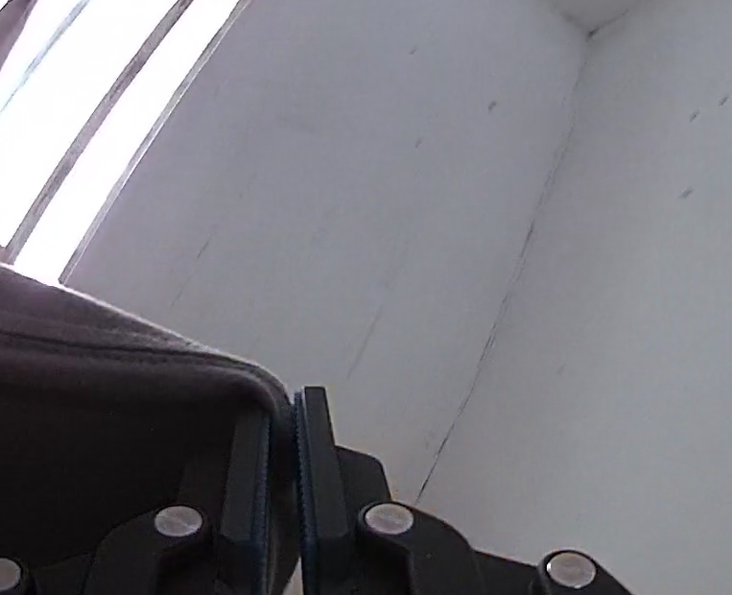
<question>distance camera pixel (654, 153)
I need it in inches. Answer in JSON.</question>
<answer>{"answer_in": 59.8}</answer>
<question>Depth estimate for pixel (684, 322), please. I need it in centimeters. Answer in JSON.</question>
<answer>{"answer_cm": 116.4}</answer>
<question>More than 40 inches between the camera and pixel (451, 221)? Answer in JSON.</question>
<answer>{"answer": true}</answer>
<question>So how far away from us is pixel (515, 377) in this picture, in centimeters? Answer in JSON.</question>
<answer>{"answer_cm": 162.0}</answer>
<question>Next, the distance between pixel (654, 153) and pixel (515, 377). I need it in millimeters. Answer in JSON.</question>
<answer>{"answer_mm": 753}</answer>
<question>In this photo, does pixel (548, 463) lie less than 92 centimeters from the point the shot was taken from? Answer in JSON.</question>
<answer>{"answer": false}</answer>
